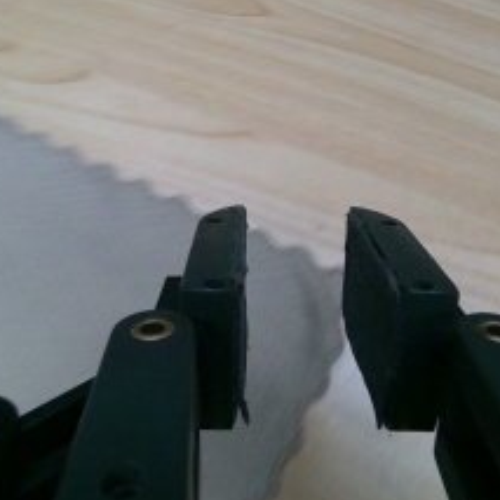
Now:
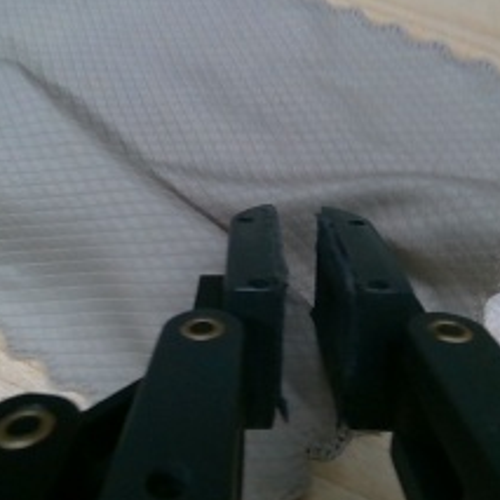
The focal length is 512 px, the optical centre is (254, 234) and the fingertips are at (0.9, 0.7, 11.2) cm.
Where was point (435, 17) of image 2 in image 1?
[222, 177]
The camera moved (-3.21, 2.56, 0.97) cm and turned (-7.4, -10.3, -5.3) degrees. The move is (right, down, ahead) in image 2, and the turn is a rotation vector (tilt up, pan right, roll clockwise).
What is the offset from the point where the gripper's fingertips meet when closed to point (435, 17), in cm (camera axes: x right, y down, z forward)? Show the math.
In image 1: (222, 177)
Lens distortion: small
With the camera's turn undone = (222, 177) rotated by (7.4, 10.3, 5.3) degrees = (323, 110)
Parallax in x = 323 - 435 = -112 px
Pixels from centre = 323 - 254 = 69 px
Depth = (focal length * move right - pixels from centre * move ahead) / parallax = (512 * (-3.21) - 69 * 0.97) / (-112) = (-1643.52 - 66.93) / (-112) = -1710.45 / (-112) = 15.3 cm
Right of the camera = (x - centre x) * depth / focal length = (435 - 254) * 15.3 / 512 = 5.4 cm
Down from the camera = (y - centre y) * depth / focal length = (17 - 234) * 15.3 / 512 = -6.5 cm
From the fingertips = (right, down, depth) - fingertips = (5.4, -6.5, 15.3) - (0.9, 0.7, 11.2) = (4.5, -7.2, 4.1) cm
Is that point where the fingertips would close? no
